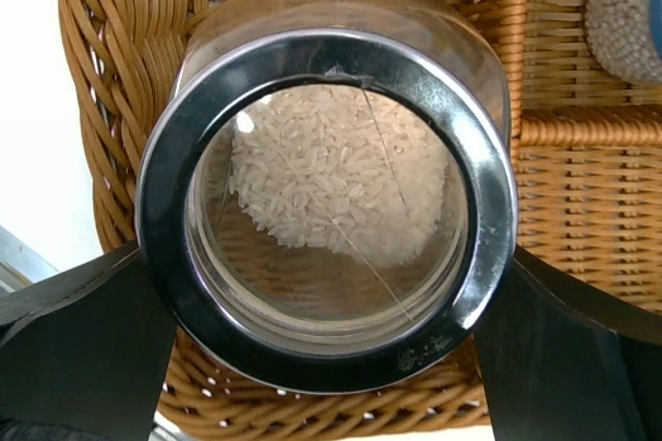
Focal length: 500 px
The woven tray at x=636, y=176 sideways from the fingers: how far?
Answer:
13.6 cm right.
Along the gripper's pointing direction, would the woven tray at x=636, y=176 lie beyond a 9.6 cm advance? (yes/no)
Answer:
No.
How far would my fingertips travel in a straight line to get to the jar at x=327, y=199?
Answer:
4.2 cm.
